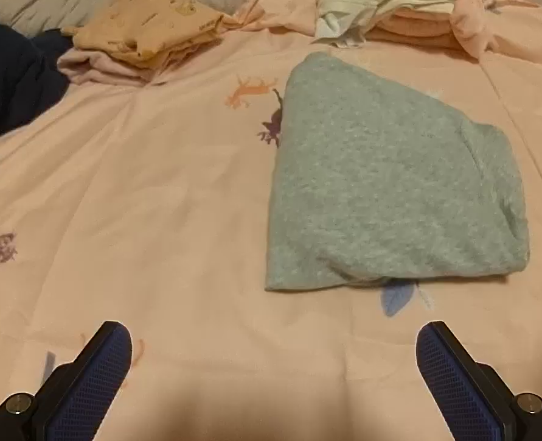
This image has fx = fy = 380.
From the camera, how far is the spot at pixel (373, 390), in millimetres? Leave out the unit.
224
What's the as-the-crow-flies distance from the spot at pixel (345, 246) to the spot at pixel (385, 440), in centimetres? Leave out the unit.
13.6
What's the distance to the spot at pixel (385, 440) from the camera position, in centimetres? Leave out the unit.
20.1
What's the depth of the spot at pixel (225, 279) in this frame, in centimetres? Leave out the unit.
28.5
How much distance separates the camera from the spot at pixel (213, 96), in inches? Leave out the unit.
17.8
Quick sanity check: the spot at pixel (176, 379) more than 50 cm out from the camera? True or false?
False.
